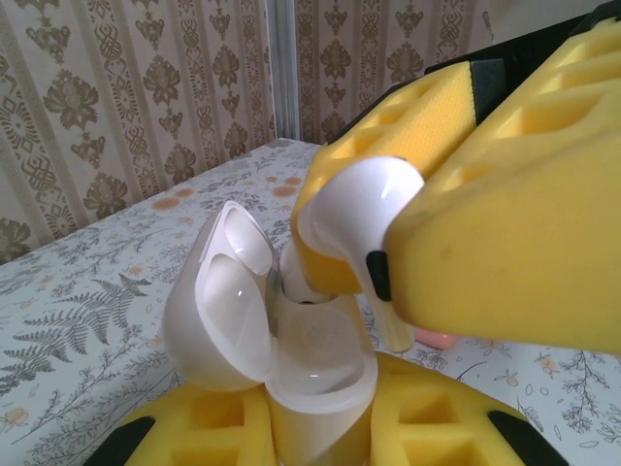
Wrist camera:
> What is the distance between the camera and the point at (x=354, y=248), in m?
About 0.051 meters
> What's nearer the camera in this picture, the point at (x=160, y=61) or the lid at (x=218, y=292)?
The lid at (x=218, y=292)
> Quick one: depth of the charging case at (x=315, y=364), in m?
About 0.070 meters
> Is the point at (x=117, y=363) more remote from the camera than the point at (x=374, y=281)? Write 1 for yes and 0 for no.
1
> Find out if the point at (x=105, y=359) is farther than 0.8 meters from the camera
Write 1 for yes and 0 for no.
0
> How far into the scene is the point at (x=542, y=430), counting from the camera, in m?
About 0.266 meters
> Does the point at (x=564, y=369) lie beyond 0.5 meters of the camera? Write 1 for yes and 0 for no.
0
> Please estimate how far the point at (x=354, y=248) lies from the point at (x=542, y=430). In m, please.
About 0.300 meters
